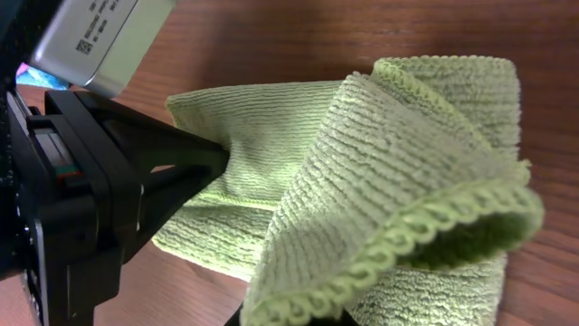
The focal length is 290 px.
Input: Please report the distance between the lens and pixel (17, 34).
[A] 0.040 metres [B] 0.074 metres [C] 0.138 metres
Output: B
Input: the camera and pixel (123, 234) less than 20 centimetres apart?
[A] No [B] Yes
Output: B
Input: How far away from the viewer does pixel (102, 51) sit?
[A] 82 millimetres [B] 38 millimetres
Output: A
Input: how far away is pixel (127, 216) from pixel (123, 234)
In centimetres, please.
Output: 0.7 centimetres
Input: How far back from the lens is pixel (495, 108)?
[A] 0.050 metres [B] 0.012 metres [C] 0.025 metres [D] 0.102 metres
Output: D
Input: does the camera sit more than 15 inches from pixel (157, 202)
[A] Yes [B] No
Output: B
